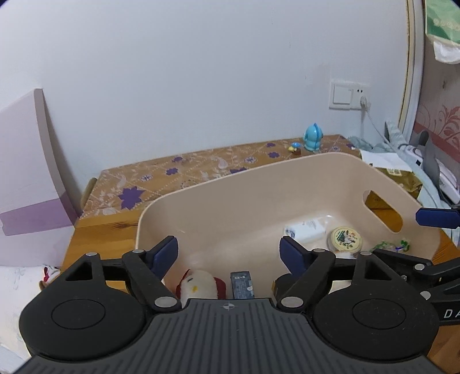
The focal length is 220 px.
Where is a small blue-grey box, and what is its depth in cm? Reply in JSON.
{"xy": [242, 284], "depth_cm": 23.4}
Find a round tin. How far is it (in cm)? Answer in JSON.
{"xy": [345, 238], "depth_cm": 27.3}
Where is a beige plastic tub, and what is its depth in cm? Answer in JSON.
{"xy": [258, 169], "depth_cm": 25.6}
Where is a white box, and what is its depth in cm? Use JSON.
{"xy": [304, 230], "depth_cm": 30.5}
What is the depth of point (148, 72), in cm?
41.5
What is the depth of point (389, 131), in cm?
62.0
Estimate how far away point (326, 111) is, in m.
0.56
